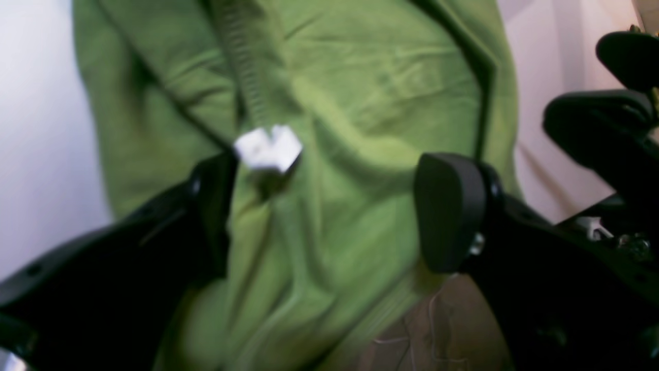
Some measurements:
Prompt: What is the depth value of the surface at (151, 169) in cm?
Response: The camera is 9.7 centimetres from the surface at (151, 169).

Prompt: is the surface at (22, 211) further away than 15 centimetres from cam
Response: no

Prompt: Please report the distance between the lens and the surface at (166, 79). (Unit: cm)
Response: It's roughly 10.1 centimetres from the lens.

